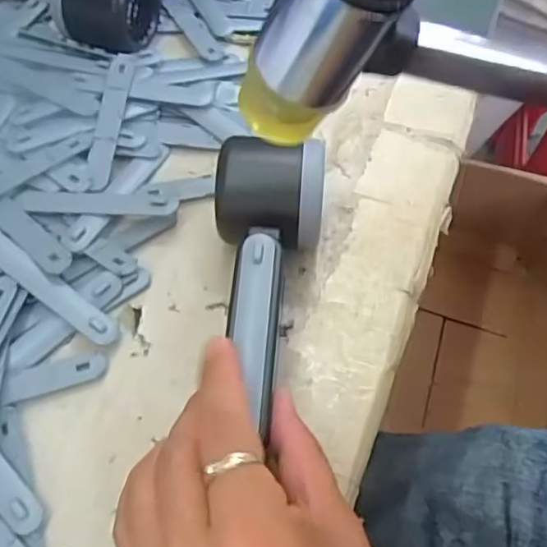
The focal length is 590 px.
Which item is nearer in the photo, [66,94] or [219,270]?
[219,270]

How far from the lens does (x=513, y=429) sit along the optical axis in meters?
0.452

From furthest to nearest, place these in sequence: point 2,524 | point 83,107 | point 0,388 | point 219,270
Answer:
point 83,107 → point 219,270 → point 0,388 → point 2,524

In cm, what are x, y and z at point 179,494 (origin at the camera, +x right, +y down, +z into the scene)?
(-3.3, 7.7, 20.9)

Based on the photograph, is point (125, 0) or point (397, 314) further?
point (125, 0)

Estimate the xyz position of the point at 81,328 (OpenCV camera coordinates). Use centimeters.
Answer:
(-9.7, 2.8, 29.8)

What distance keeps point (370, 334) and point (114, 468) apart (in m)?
0.139

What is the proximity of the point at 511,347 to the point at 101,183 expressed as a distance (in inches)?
34.90

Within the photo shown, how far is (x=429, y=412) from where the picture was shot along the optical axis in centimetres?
99.7

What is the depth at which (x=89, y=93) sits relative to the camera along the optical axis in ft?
1.203

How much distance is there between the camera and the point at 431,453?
0.465 metres

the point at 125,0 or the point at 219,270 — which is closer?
the point at 219,270

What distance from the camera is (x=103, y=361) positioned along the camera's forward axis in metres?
0.296

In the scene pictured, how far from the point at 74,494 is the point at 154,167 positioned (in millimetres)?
188

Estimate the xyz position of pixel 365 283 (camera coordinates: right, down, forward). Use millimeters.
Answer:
(50, 6, 318)

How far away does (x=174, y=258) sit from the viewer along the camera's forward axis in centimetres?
33.1

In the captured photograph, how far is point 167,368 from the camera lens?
297 mm

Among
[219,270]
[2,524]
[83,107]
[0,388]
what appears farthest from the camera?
[83,107]

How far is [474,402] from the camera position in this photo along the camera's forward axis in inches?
39.61

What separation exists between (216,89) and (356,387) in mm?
217

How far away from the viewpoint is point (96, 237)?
0.326 metres

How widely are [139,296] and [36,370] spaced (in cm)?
6.3
